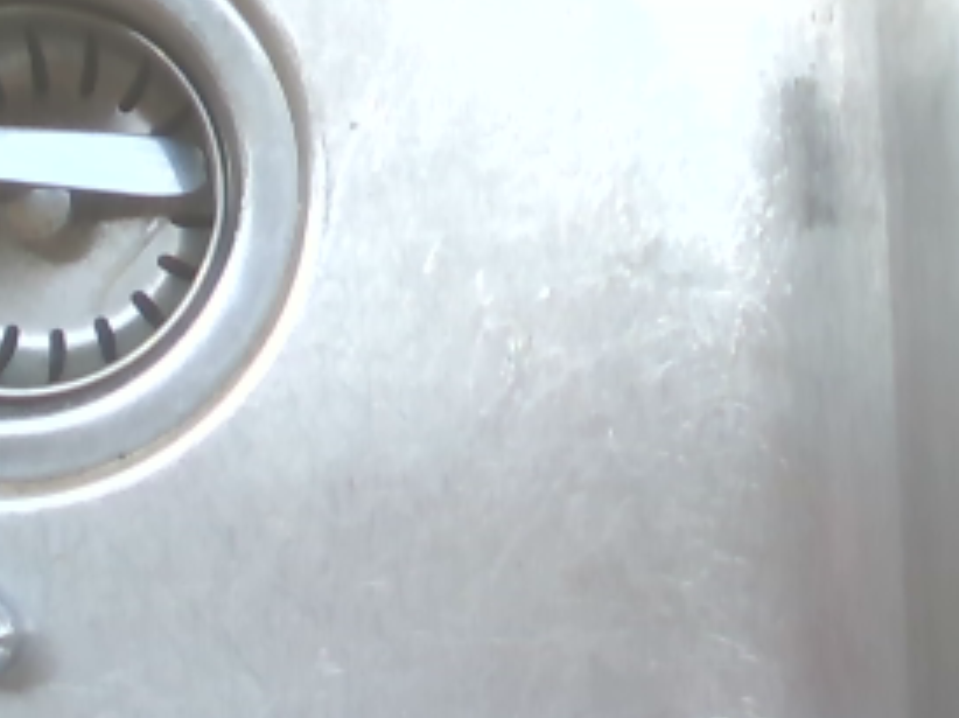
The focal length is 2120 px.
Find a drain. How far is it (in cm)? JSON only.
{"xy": [1, 295], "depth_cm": 38.9}
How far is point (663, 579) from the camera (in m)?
0.375
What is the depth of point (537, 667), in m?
0.373
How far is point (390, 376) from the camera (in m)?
0.379
